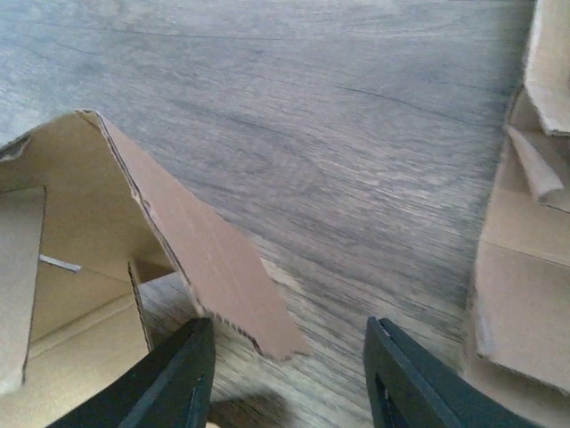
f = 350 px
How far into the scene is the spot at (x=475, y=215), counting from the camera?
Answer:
~0.159 metres
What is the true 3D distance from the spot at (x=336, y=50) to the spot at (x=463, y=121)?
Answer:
~0.102 metres
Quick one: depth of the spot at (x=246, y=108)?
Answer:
~0.236 metres
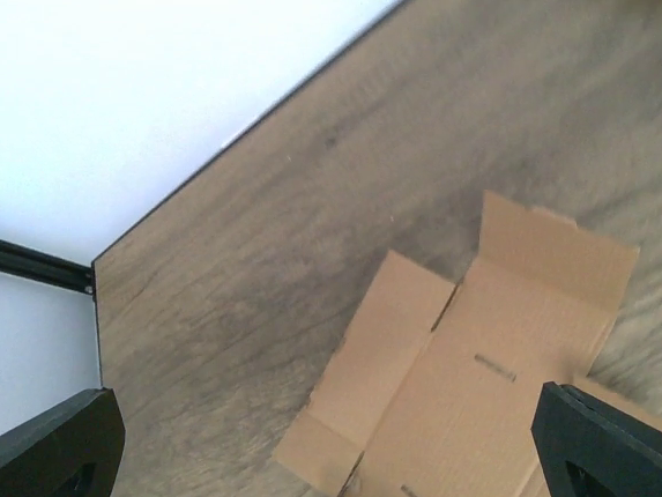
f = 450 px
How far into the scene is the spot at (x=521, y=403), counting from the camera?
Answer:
~0.297 metres
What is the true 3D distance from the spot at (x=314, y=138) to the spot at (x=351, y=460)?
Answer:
~0.312 metres
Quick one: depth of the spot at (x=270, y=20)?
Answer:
~0.473 metres
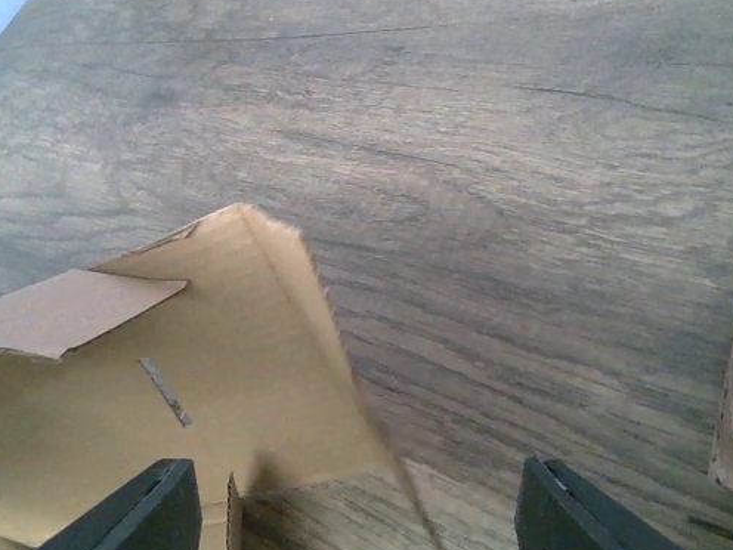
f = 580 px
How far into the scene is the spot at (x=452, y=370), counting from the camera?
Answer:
~0.203 metres
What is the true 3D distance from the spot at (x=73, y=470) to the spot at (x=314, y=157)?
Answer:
~0.175 metres
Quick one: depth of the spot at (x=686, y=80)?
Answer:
~0.219 metres
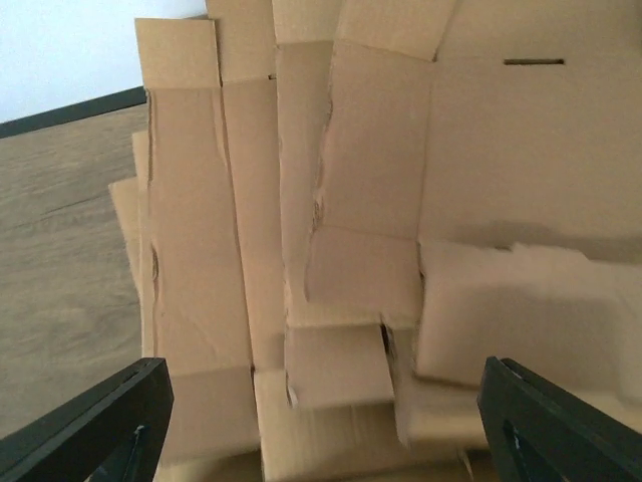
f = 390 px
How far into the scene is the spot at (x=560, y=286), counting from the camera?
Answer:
~0.160 metres
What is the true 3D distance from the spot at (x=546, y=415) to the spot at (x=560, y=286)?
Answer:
~0.106 metres
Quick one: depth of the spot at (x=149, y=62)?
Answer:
~0.240 metres
